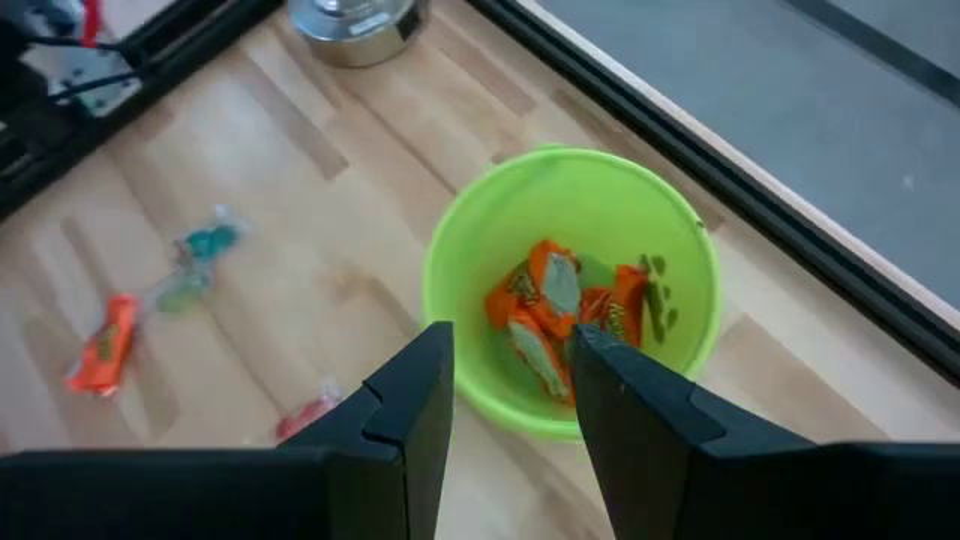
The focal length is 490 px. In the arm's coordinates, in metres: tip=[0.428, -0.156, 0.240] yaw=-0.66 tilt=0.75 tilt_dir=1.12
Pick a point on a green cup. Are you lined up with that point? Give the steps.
Green cup: pixel (572, 195)
Going straight down, the gripper lands at: (555, 409)
Error right in the picture: about 0.016 m
Error up in the picture: about 0.126 m
Picture right, in the arm's axes = (cos(yaw), sin(yaw)) = (cos(-0.66), sin(-0.66)) = (0.790, -0.613)
Picture up, in the arm's axes = (-sin(yaw), cos(yaw)) = (0.613, 0.790)
Move = error right * picture right + error up * picture up = 0.016 * (0.790, -0.613) + 0.126 * (0.613, 0.790) = (0.090, 0.090) m
New position = tip + move = (0.428, -0.156) + (0.090, 0.090) = (0.518, -0.066) m
Length of the move = sqrt(0.090^2 + 0.090^2) = 0.127 m
Lined up (within 0.02 m)? 0.127 >= 0.02, so no
